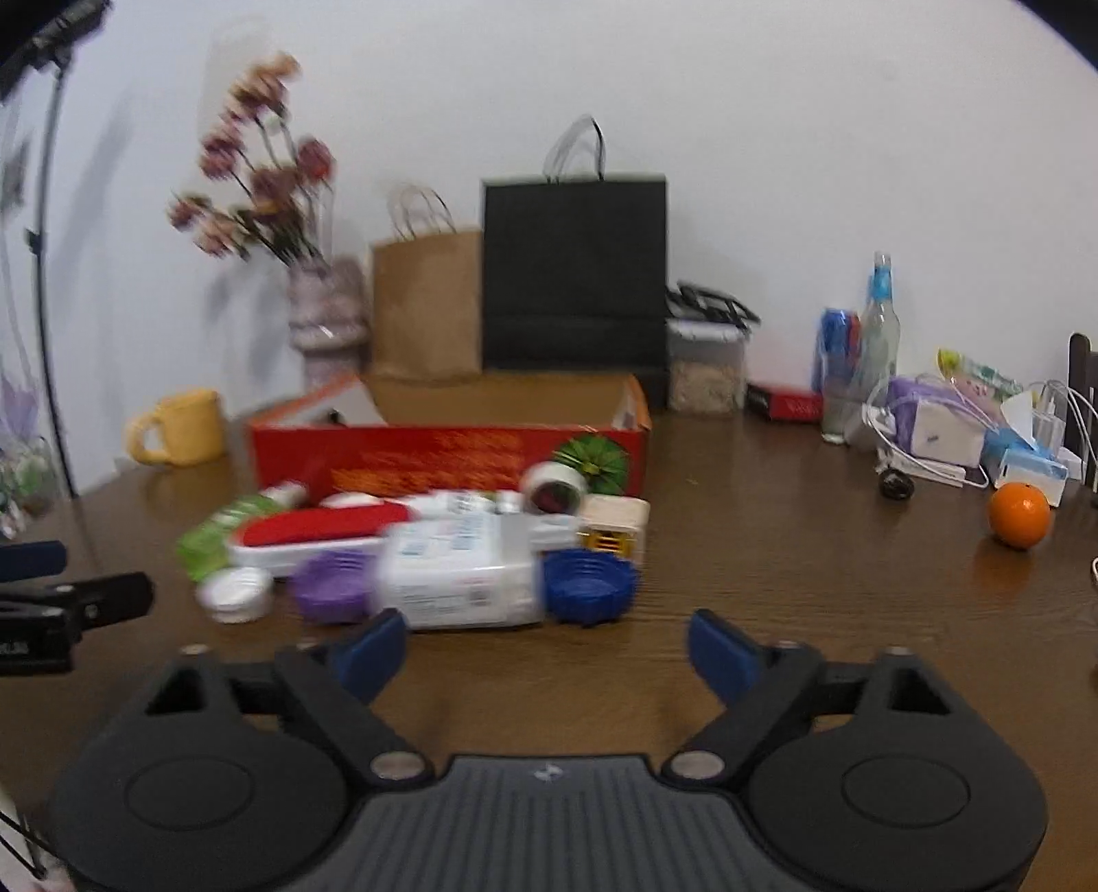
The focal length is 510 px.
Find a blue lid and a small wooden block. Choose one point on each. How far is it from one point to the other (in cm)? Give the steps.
Blue lid: at (591, 587), depth ≈ 25.7 cm
Small wooden block: at (615, 525), depth ≈ 30.3 cm
Offset in the image plane ≈ 3.4 cm
Depth offset = 30.3 - 25.7 = 4.6 cm
Straight-line distance = sqrt(offset in the image plane^2 + depth offset^2) = sqrt(3.4^2 + 4.6^2) = 5.7 cm
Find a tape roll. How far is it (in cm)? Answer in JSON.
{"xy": [553, 489], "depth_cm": 35.4}
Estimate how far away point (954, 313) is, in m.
0.61
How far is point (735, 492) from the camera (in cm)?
43.3
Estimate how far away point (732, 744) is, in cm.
6.1
